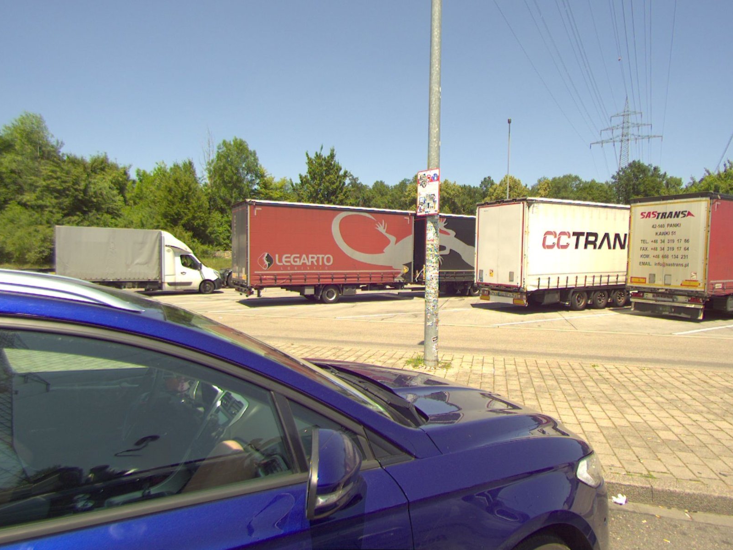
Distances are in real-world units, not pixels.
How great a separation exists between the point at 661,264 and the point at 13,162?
50.3 m

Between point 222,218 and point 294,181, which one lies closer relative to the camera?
point 222,218

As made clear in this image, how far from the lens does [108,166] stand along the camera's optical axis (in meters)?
45.5

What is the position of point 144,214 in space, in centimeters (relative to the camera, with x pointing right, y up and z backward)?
(-1799, 474, -3696)

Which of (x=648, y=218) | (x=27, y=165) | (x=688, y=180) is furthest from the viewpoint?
(x=27, y=165)

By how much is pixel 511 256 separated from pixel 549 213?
2084mm

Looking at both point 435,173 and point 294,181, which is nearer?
point 435,173

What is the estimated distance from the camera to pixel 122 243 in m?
21.6

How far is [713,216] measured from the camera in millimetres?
14269

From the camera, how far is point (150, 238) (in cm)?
2211

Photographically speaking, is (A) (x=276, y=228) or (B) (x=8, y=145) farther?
(B) (x=8, y=145)

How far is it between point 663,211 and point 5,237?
35.3 m

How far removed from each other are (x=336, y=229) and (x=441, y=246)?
578 cm

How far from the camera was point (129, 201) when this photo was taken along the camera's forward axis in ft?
136

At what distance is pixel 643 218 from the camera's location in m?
15.7

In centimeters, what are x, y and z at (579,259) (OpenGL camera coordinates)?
(821, 59, -1727)

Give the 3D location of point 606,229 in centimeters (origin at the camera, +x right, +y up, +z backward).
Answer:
(965, 175, -1803)

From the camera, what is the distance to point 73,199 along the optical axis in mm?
36848

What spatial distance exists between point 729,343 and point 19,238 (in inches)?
1390

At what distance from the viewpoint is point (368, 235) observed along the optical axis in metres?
20.0

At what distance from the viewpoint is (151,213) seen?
130 feet

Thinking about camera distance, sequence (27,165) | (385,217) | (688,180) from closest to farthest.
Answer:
(385,217) < (688,180) < (27,165)

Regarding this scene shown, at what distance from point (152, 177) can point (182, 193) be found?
8.07 metres
